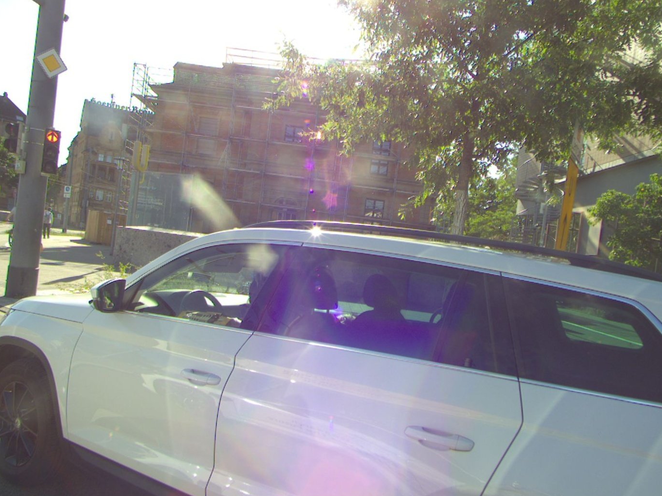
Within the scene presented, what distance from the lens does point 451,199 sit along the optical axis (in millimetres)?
5543

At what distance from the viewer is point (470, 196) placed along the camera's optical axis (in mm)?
4856

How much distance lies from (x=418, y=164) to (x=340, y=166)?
1052 inches

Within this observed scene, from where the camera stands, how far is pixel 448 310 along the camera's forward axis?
5.56 feet

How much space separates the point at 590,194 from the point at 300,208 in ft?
57.7

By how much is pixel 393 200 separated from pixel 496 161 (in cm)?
2854

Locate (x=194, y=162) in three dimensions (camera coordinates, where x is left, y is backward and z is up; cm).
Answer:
(965, -3331, 579)

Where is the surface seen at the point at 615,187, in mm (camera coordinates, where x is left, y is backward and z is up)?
(-15357, -26410, 3121)

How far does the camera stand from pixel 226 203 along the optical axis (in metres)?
33.3

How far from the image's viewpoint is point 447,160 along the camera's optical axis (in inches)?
227

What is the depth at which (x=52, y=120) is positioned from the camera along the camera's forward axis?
9014 millimetres

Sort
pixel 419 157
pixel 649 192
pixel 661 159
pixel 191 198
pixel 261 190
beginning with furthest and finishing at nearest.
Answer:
pixel 261 190 → pixel 191 198 → pixel 649 192 → pixel 419 157 → pixel 661 159

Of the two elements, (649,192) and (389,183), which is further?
(389,183)

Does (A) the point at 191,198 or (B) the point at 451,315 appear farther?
(A) the point at 191,198

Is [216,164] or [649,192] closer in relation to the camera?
[649,192]

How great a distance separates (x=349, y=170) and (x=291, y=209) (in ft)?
16.4

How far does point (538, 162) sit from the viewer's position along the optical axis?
16.6 feet

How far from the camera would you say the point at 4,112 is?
77.9 meters

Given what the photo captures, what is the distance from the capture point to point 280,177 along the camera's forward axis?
32.3 metres

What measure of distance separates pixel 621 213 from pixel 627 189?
5306 millimetres

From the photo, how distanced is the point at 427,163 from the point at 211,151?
98.4 ft

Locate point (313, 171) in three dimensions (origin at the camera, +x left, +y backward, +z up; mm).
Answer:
(1185, -31768, 4868)

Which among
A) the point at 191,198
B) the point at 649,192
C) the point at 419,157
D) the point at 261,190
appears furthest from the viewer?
the point at 261,190
